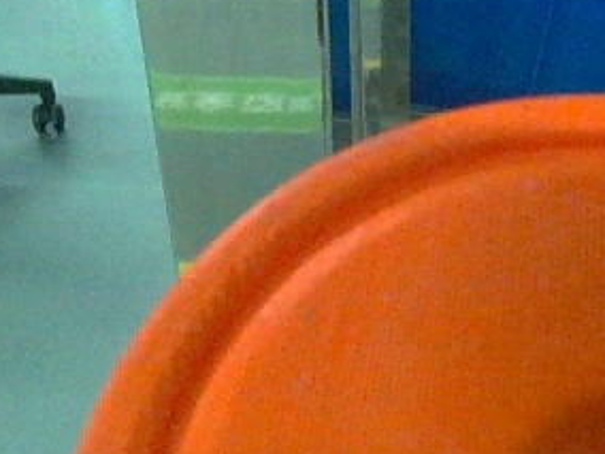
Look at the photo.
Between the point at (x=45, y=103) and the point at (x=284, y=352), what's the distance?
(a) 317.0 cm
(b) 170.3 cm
(b)
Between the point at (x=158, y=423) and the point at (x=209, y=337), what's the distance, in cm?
0.9 cm
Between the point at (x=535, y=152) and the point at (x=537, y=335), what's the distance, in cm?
2.0 cm
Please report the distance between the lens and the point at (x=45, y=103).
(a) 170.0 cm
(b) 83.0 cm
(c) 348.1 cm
(a)
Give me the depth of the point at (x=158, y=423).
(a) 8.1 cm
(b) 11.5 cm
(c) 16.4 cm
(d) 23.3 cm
(a)
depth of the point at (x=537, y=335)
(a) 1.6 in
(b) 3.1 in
(b)
